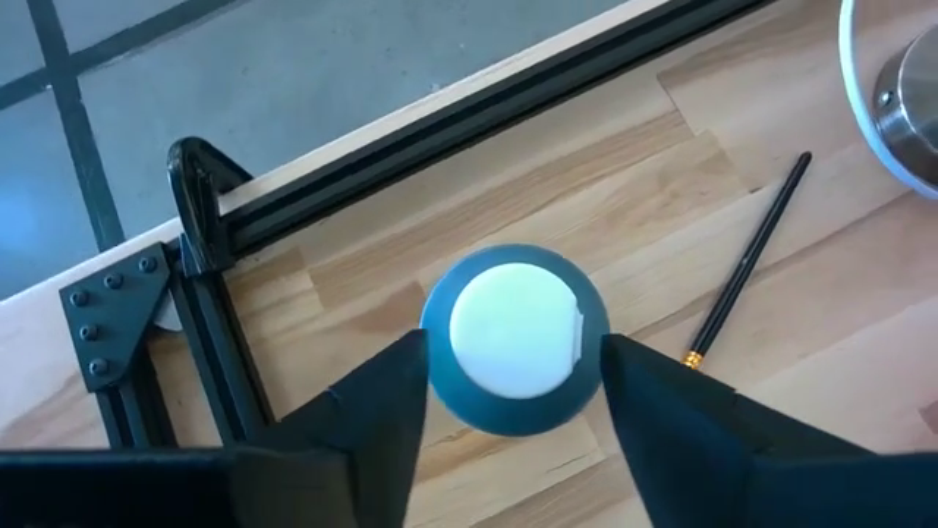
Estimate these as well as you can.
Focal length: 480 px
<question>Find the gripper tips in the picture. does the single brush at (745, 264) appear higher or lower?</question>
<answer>The single brush at (745, 264) is higher in the picture.</answer>
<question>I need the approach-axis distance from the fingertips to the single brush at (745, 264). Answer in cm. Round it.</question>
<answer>Around 14 cm forward.</answer>
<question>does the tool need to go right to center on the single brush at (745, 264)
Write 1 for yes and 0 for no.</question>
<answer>1</answer>
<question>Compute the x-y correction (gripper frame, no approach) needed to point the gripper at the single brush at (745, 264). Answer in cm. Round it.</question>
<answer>Move the gripper 13 cm right and 3 cm down.</answer>
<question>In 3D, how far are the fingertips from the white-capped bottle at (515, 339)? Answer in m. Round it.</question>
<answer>It measures 0.01 m.</answer>
